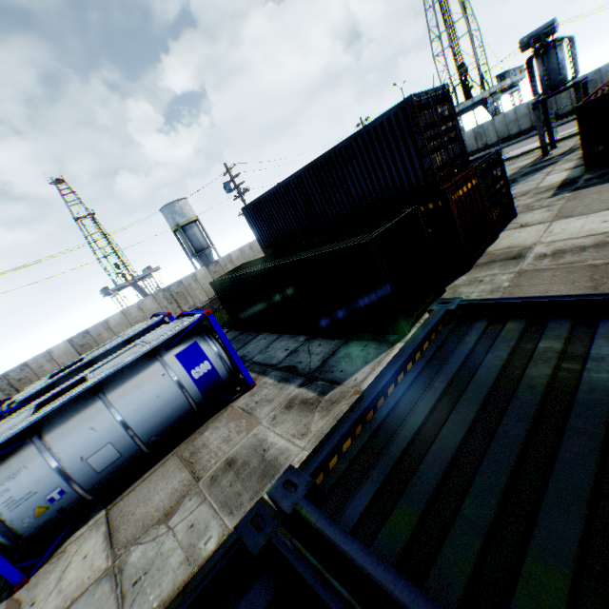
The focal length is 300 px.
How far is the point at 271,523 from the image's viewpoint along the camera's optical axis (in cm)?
184

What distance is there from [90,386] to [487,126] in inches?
1946

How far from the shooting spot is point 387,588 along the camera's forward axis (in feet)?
4.28

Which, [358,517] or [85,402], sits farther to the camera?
[85,402]

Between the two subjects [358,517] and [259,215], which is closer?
[358,517]

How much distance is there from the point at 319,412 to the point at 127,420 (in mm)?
5108

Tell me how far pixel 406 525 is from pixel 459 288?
9.62 metres

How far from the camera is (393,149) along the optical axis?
10.6 m

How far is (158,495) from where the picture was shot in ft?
24.5

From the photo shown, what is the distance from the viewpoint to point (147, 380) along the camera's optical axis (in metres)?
8.48

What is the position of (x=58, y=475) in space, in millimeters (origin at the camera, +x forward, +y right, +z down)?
(7195, -5812, 4036)

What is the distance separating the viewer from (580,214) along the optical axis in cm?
1075

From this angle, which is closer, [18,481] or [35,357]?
[18,481]

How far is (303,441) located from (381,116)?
34.0 ft

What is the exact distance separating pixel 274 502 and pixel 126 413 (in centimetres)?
771

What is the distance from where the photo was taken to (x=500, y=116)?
37.7 meters

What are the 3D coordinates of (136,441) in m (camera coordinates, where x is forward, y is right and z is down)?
(8.21, -4.53, 3.68)

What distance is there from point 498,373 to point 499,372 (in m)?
0.01

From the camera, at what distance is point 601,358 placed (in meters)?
1.96

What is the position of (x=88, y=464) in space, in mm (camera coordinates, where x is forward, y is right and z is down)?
(7539, -5360, 3970)

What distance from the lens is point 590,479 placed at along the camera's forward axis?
142cm

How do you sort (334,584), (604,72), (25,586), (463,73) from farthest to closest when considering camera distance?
1. (463,73)
2. (604,72)
3. (25,586)
4. (334,584)

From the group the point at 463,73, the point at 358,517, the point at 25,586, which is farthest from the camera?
the point at 463,73
